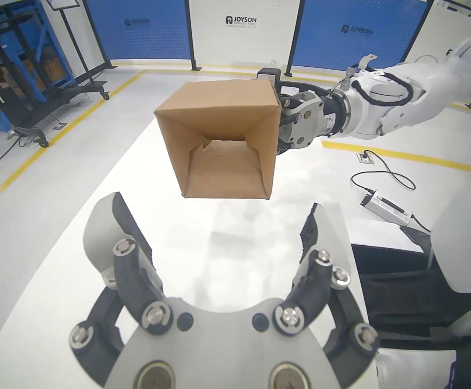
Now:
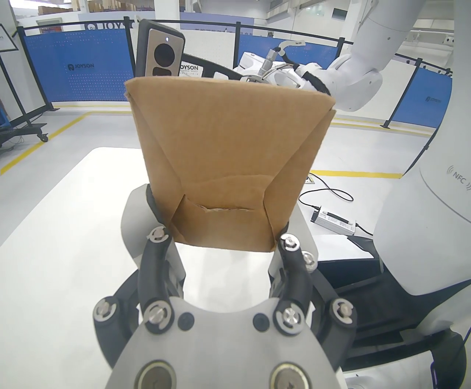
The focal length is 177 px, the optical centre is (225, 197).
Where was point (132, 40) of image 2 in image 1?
out of view
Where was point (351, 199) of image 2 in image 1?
[413, 187]
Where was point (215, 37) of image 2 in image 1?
out of view
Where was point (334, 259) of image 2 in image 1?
[378, 246]
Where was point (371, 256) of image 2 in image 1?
[421, 250]
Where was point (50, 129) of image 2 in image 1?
[110, 87]
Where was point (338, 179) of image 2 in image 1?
[402, 162]
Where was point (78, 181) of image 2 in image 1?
[150, 141]
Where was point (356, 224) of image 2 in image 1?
[412, 216]
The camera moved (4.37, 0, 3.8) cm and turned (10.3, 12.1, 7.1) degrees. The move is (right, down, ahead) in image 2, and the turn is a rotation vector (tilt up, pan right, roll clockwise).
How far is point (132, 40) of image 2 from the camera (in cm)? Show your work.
In image 1: out of view, so can't triangulate
Estimated depth ~ 219.9 cm
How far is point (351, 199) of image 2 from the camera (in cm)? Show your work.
In image 1: (413, 187)
Lens distortion: too large to triangulate
Estimated depth ~ 147.7 cm
